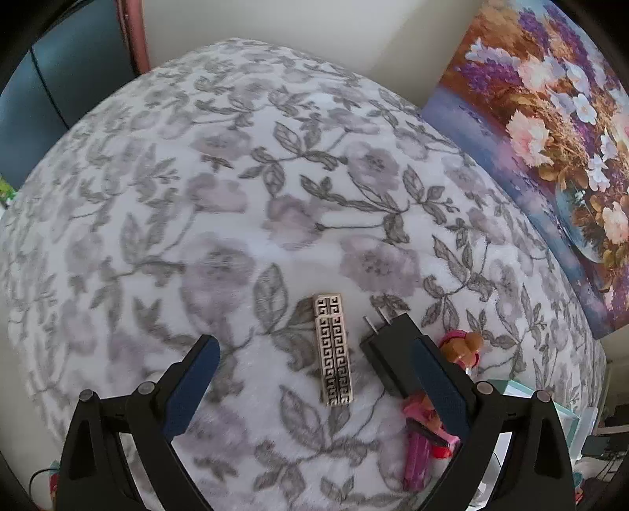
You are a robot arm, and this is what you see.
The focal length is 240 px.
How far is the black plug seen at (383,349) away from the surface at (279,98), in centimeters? 32.3 cm
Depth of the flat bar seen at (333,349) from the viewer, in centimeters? 16.2 cm
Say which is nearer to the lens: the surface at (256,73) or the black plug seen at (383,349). the black plug seen at (383,349)
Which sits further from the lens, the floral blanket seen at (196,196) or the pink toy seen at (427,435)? the floral blanket
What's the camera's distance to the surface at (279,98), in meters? 0.266 m
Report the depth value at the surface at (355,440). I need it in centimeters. 15.3 cm
